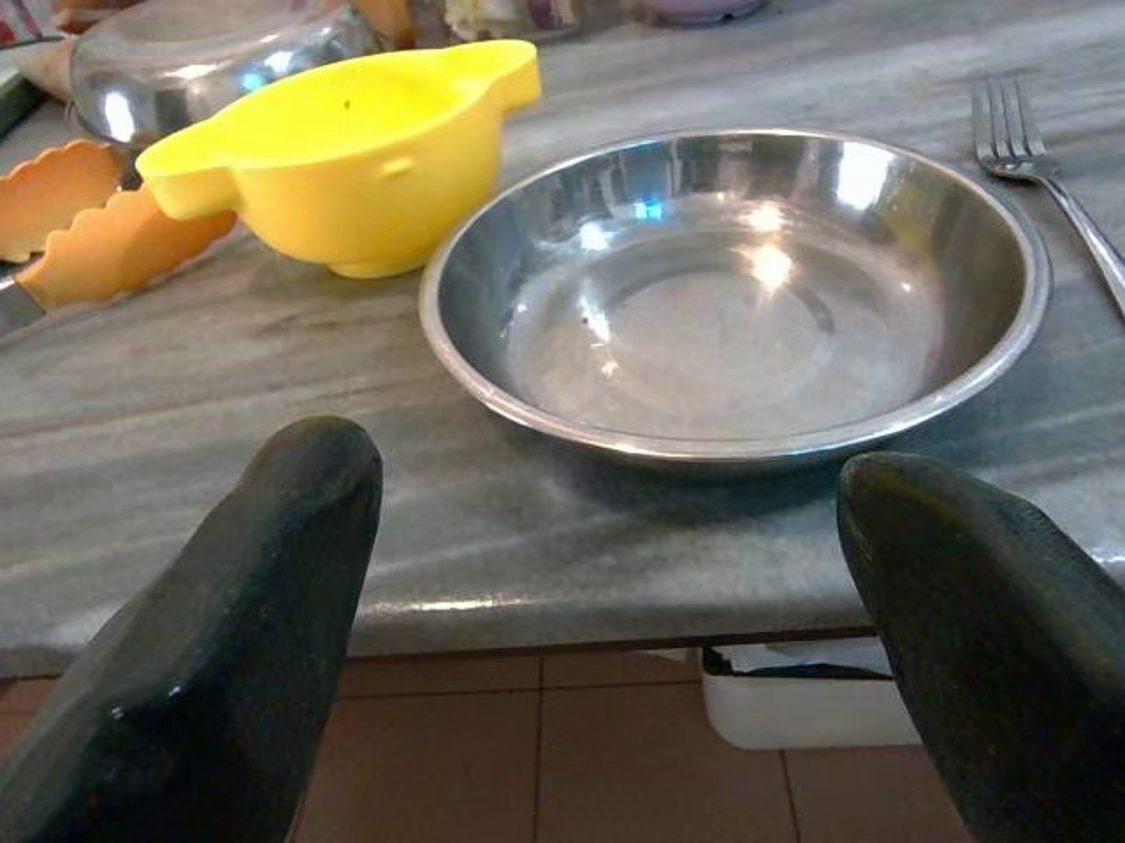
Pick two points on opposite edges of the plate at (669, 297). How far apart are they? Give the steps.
Physical size: about 16.0 cm
Endpoints: (420, 297), (1046, 297)
Size in the image = 1046 - 420 = 626 px
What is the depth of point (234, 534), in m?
0.068
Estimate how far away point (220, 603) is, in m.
0.060
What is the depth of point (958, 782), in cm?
7.3
